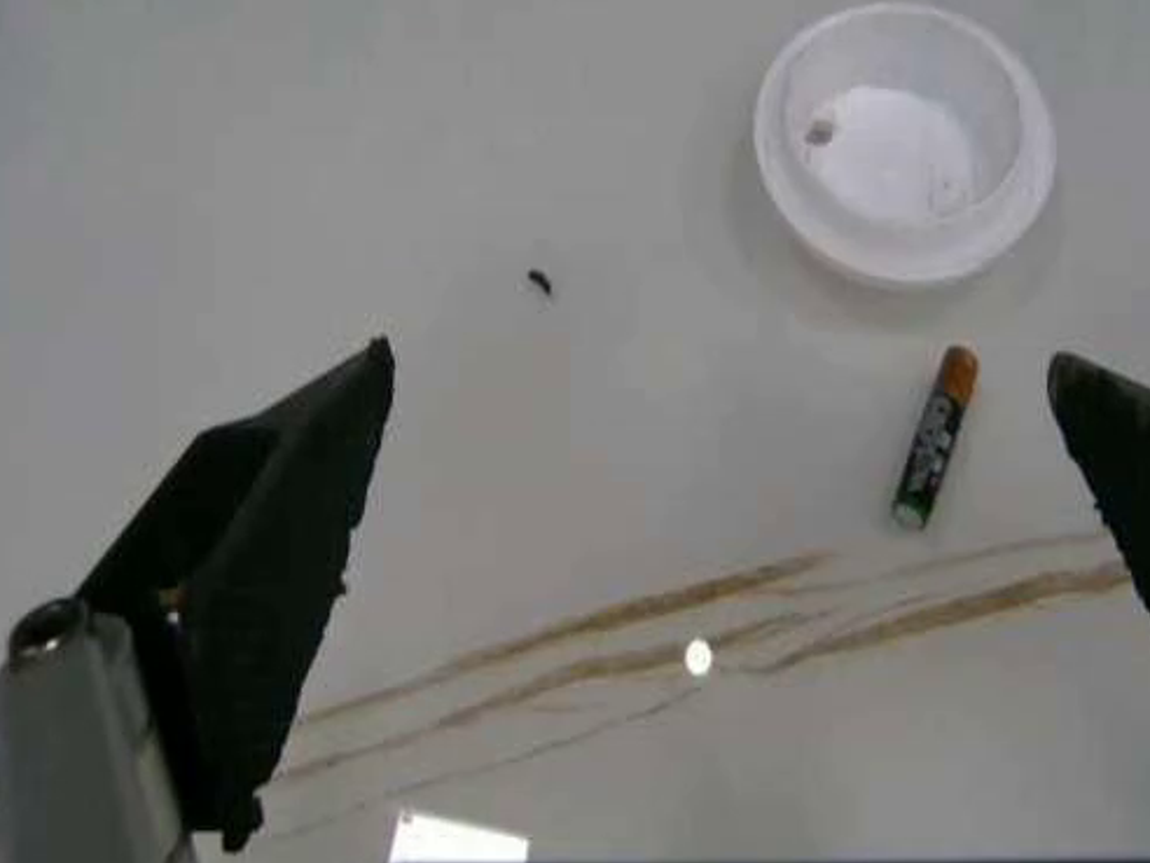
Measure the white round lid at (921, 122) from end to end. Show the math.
Physical size ≈ 8.6 cm
Edges: (804, 240), (999, 45)
Size in pixels = √((999 - 804)² + (240 - 45)²) = 276 px
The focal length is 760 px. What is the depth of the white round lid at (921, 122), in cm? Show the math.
Depth = focal length · physical size / size in pixels = 760 · 8.6 / 276 = 23.7 cm
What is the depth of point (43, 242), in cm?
28.5
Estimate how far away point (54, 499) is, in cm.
23.2
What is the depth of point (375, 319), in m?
0.25
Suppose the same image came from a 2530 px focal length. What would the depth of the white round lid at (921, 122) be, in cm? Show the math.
Depth = focal length · physical size / size in pixels = 2530 · 8.6 / 276 = 78.8 cm
